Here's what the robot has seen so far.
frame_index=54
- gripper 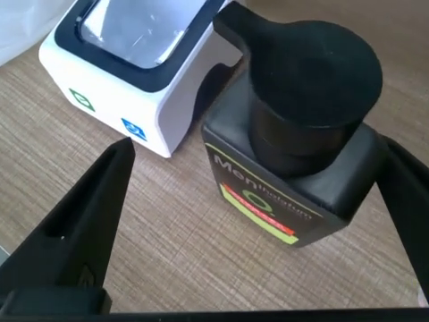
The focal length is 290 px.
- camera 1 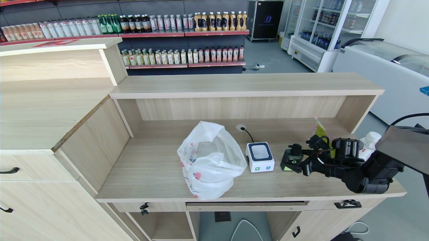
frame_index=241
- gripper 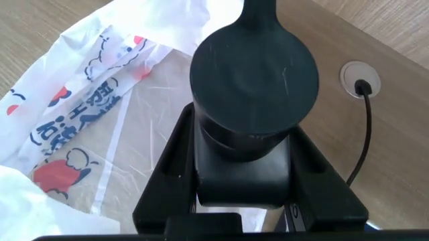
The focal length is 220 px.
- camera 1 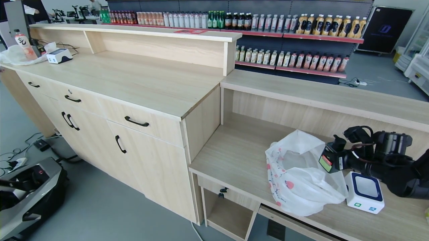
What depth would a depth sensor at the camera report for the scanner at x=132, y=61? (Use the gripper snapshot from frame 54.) 6.5 inches.
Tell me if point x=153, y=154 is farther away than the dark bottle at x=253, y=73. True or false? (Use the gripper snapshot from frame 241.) True.
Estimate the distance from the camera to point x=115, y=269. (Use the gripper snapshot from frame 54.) 7.2 inches.
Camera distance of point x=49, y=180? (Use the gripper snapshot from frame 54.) 8.1 inches.
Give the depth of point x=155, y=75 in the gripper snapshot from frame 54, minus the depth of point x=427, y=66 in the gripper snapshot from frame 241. -5.0 inches.
